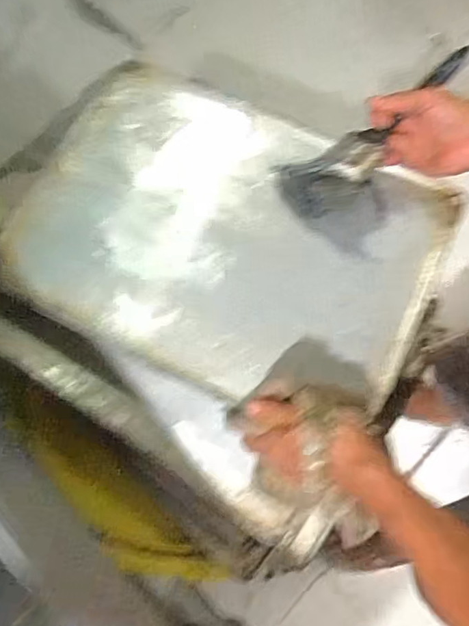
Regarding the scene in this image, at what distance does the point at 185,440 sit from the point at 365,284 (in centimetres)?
25.4

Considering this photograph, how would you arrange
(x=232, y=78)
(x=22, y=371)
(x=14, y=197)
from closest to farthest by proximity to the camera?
(x=22, y=371) → (x=14, y=197) → (x=232, y=78)

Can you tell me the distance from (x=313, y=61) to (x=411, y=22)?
0.989ft

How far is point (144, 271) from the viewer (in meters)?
0.558

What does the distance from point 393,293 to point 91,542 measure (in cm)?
37.4

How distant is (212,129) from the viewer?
60.3cm

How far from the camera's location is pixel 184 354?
0.528m

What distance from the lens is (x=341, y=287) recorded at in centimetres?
55.3

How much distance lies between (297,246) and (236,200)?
0.090 meters

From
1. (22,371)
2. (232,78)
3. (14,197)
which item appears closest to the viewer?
(22,371)

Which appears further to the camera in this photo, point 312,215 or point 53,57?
point 53,57

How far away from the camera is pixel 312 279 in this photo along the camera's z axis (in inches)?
21.90

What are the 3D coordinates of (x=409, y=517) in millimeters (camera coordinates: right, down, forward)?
(119, 139, 356)

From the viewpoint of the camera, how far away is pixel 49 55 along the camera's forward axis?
127.4 centimetres

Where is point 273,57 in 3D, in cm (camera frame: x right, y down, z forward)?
(10.5, -68.1, 133.2)

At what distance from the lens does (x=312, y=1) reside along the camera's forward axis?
1320 millimetres

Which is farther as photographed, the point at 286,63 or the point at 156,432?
the point at 286,63

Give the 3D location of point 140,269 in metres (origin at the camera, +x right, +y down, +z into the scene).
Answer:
(-0.104, -0.048, 0.559)

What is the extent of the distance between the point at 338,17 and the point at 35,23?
2.615 feet

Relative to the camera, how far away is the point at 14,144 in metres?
1.345

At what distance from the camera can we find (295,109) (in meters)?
1.442

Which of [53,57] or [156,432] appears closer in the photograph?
[156,432]

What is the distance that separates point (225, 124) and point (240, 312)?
23.3 centimetres
